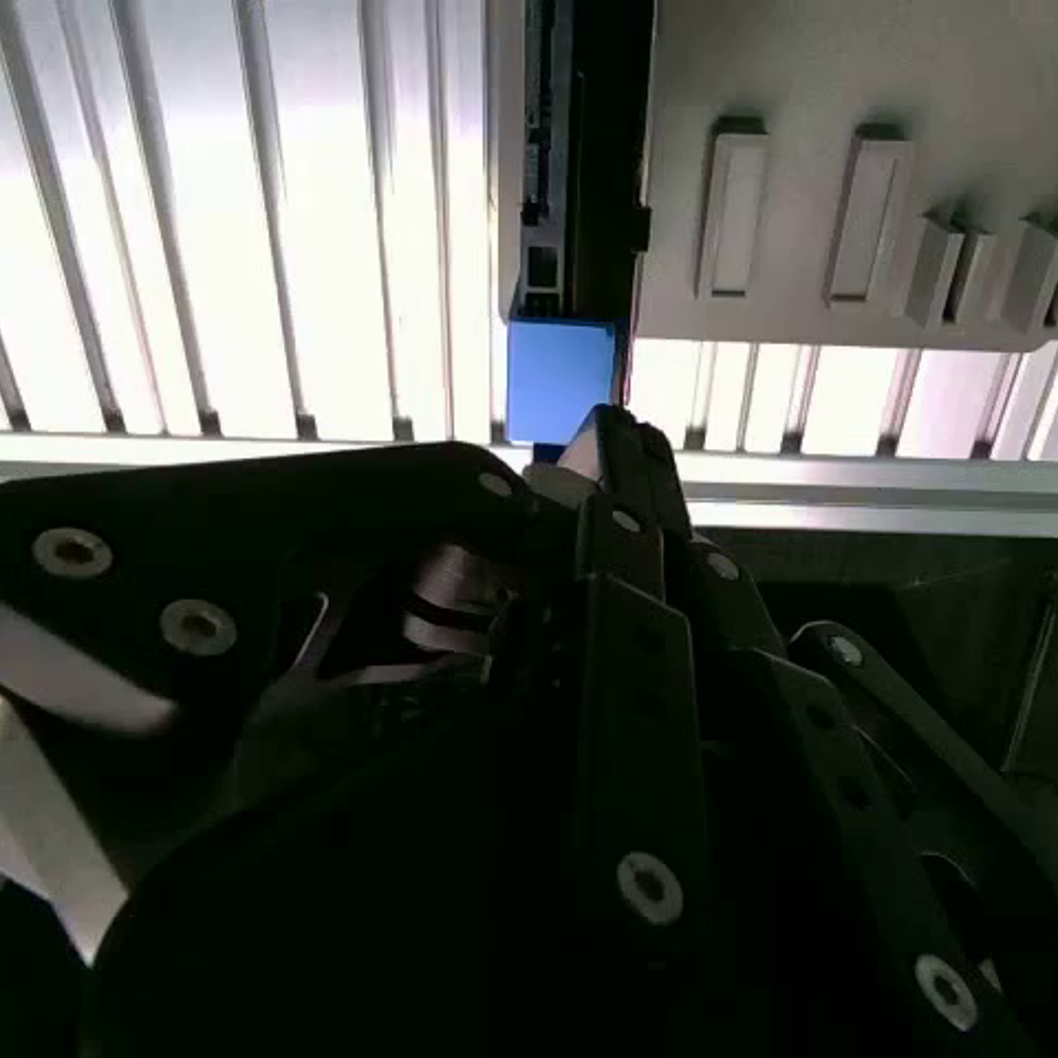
the disk measured width (mm)	22
Euclidean distance the disk at (560, 378) to the holder at (847, 113) (mm)	172
proximity winner the disk vs the holder	disk
